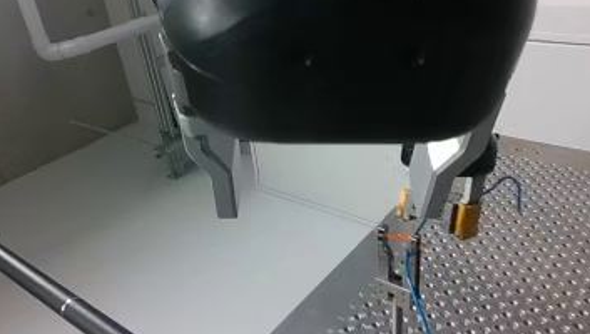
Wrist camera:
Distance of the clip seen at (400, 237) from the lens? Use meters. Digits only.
0.37
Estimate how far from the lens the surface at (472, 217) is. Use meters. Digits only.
0.43
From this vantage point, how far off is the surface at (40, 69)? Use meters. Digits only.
2.43
